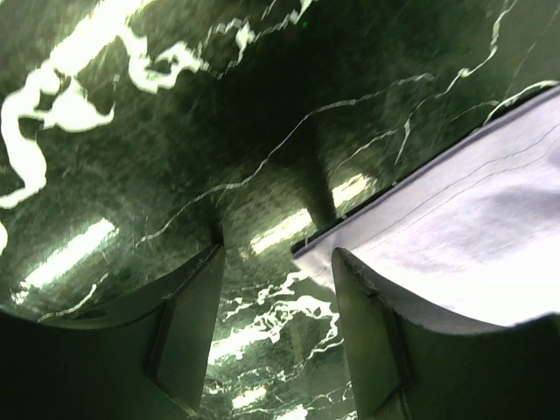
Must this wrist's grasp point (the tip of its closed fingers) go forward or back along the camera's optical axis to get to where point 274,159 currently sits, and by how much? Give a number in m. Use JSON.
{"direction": "back", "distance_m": 0.021}

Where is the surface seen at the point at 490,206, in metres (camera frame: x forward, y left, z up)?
(0.150, -0.093, 0.003)

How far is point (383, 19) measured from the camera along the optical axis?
0.10 meters

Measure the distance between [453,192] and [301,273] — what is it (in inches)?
3.02

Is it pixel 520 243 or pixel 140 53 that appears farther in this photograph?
pixel 520 243

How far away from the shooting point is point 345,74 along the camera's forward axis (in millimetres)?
112

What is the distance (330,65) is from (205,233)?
0.269ft

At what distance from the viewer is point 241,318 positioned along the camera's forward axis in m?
0.18

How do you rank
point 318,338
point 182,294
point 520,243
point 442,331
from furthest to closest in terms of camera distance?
point 318,338
point 520,243
point 182,294
point 442,331

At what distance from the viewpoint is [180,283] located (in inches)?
3.99

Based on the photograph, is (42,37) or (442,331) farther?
(42,37)

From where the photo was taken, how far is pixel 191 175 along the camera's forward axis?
0.420ft

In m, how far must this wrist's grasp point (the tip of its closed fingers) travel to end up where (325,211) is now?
0.03

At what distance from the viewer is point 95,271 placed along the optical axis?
0.498ft

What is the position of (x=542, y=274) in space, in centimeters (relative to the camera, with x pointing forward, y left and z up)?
(18.2, -14.1, -3.3)

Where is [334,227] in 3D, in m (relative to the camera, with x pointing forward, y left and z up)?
(0.150, -0.023, -0.006)

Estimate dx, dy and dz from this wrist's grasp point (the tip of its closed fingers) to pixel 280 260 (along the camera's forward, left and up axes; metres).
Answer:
(0.009, -0.002, -0.002)

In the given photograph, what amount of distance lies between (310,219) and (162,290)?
0.07 m

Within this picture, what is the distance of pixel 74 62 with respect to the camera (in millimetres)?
102

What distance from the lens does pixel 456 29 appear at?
4.21 inches

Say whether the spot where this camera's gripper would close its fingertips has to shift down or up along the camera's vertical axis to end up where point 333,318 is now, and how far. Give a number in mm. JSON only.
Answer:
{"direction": "down", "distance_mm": 39}

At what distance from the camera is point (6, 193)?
0.411ft

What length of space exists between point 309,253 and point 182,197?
2.44 inches

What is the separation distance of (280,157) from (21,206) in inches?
3.96

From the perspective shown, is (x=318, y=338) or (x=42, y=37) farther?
(x=318, y=338)

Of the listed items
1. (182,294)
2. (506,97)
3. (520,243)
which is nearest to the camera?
(182,294)

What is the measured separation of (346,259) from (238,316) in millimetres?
77
